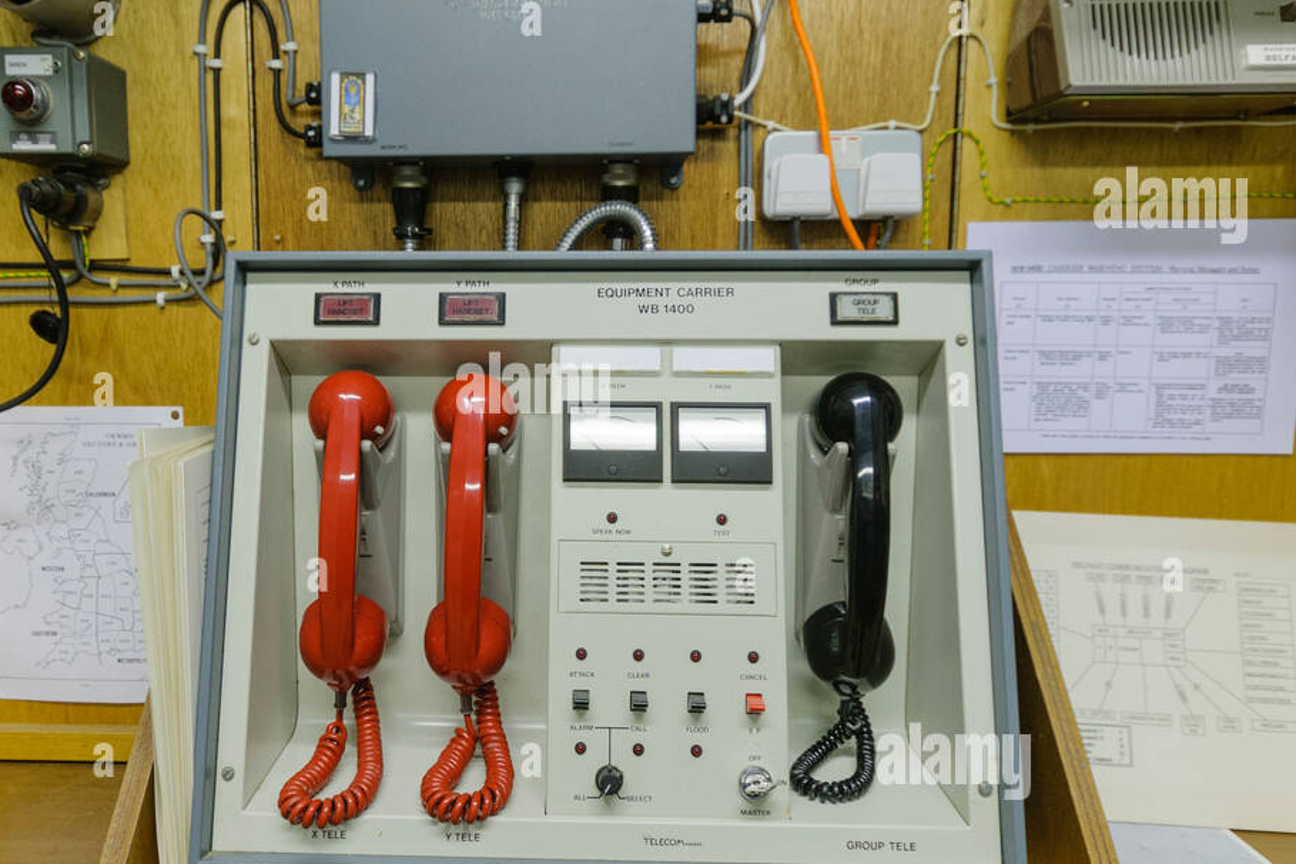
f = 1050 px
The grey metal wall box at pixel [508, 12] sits 33.6 inches from the camera.
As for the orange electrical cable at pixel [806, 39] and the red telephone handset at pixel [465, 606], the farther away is the orange electrical cable.
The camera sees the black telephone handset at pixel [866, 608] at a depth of 28.1 inches.
